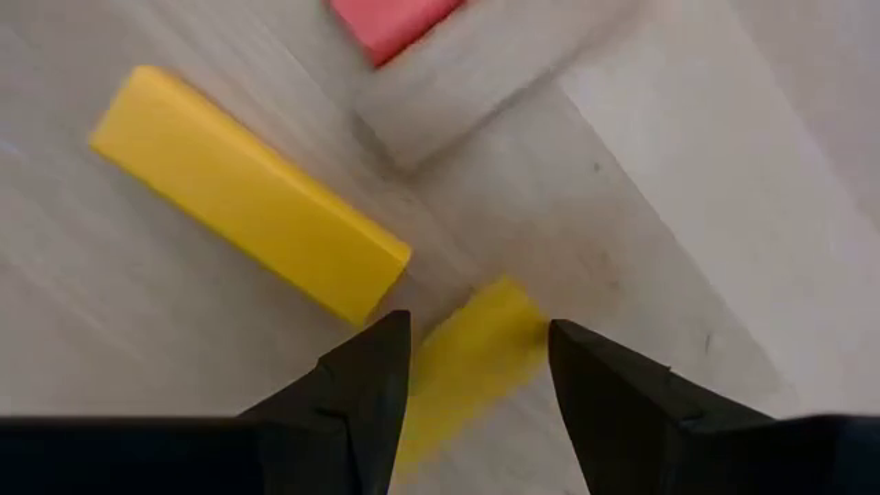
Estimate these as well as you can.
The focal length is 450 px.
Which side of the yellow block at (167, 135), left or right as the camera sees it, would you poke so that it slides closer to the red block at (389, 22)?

left

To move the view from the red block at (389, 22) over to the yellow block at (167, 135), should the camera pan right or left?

left

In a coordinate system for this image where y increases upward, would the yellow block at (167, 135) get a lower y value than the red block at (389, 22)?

yes

